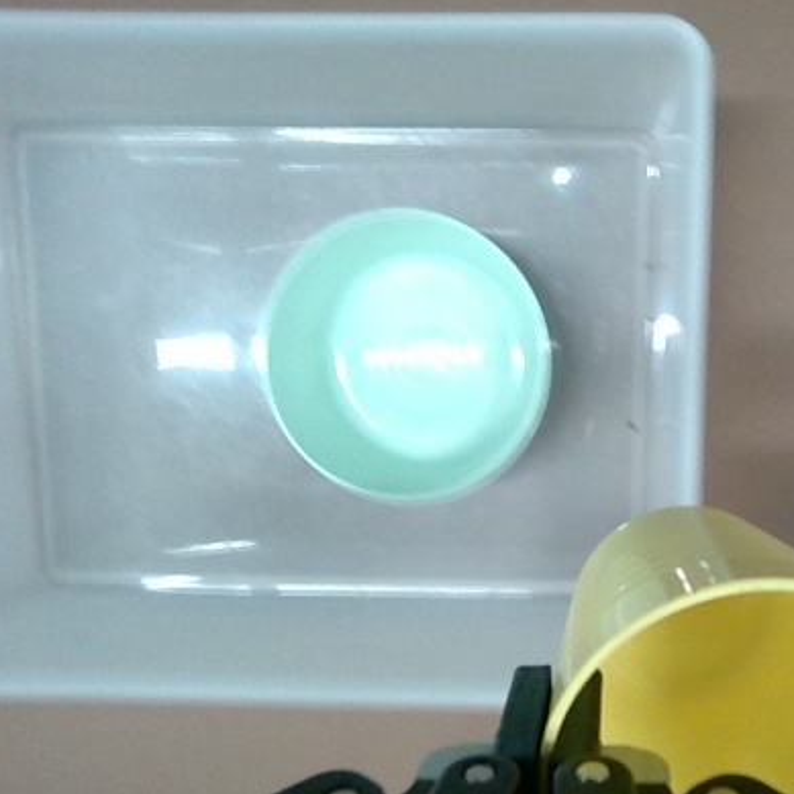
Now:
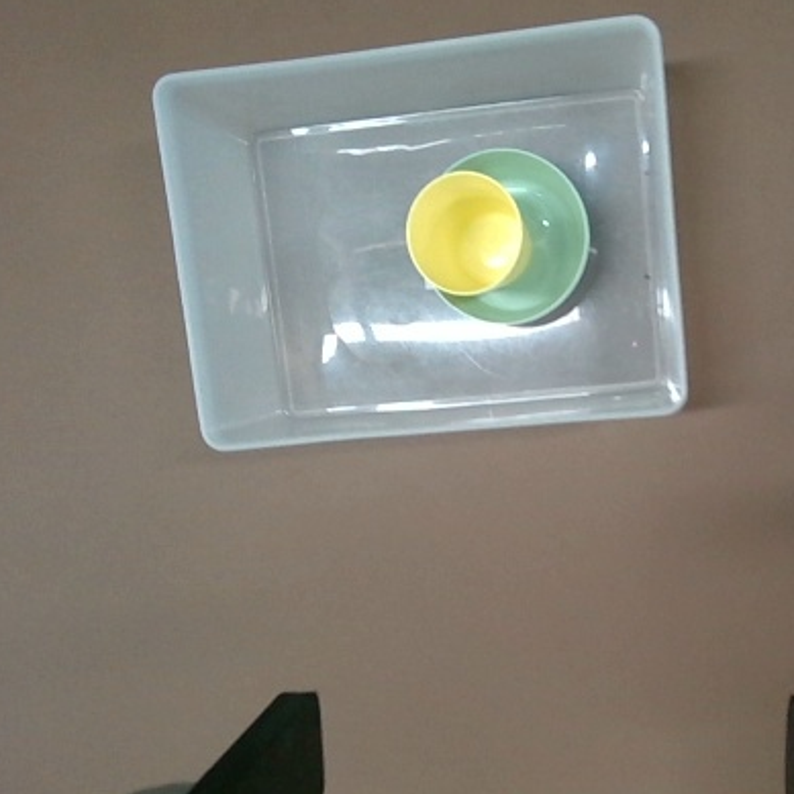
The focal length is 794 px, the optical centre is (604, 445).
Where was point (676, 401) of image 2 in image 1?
hidden
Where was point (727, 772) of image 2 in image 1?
out of view
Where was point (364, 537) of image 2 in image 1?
[152, 777]
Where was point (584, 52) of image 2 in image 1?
[570, 66]
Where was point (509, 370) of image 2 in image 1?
[402, 545]
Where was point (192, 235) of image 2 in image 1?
out of view
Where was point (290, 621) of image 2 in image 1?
out of view
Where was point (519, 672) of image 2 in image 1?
out of view
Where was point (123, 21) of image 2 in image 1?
out of view
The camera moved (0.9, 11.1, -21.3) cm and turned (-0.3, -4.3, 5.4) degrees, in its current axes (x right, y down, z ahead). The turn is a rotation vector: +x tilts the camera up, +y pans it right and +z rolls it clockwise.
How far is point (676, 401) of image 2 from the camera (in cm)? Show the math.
In image 1: hidden, so can't triangulate
Depth by eye ≈ 49.7 cm
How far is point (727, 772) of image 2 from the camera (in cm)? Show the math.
In image 1: out of view, so can't triangulate
Depth by eye ≈ 62.8 cm
